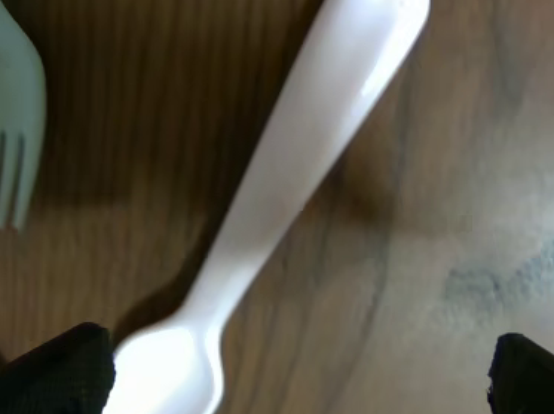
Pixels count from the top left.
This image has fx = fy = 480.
Which vertical way does the arm shift, in its camera's picture, to aim straight at the white handle at [373, 12]?
up
What do the fingertips have to move, sideways, up/down and forward/back, to reach the spoon at [165, 395] in inches? Leave out the unit. Positive means right and down and forward.
(-1.6, 1.8, 1.4)
What forward distance along the gripper's pointing direction separates the fingertips from the white handle at [373, 12] in inches? Leave out the unit.
1.8
How far to the left or right of where the gripper is pointing is the white handle at [373, 12] in inches? Leave out the unit. Count right as positive.
0.7
